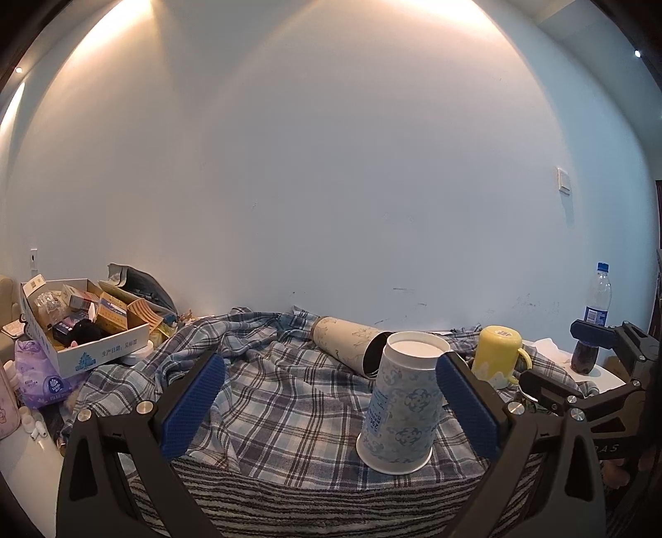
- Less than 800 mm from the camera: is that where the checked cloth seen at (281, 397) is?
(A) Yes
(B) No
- (A)
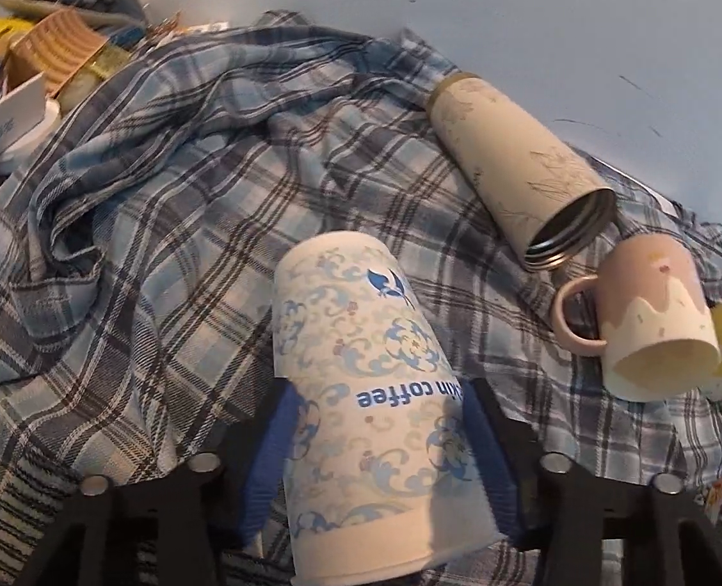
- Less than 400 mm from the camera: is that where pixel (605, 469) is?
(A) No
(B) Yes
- (B)
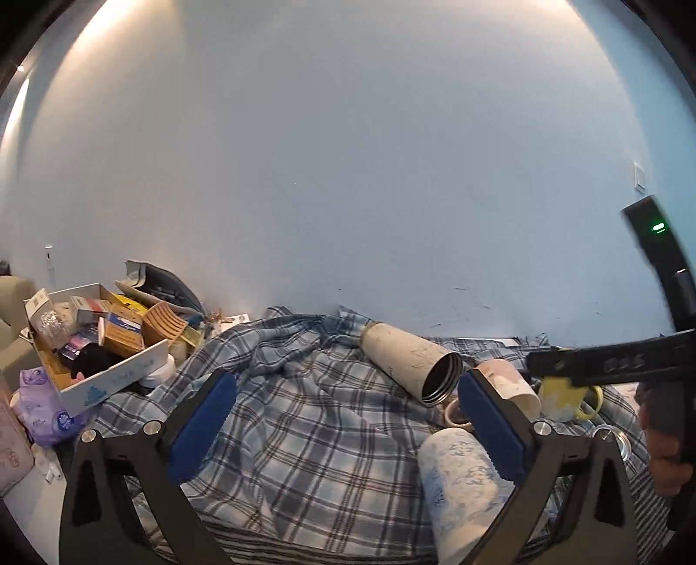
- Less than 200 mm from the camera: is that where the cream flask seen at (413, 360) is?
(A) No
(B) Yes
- (A)
